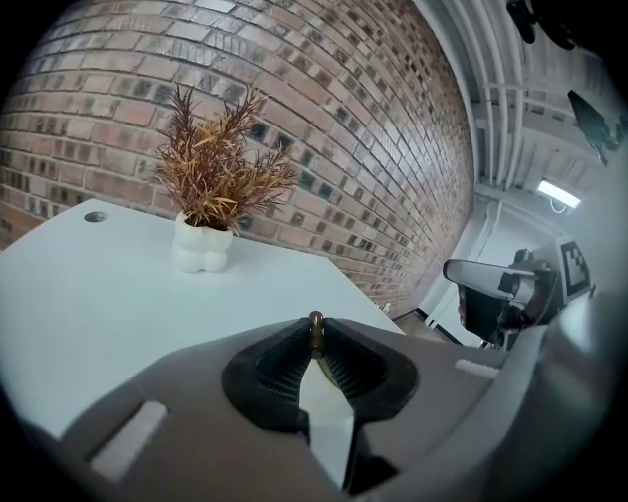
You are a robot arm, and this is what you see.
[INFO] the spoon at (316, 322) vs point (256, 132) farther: point (256, 132)
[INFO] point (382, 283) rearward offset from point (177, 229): 86 centimetres
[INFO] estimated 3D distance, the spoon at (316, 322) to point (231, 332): 13 centimetres
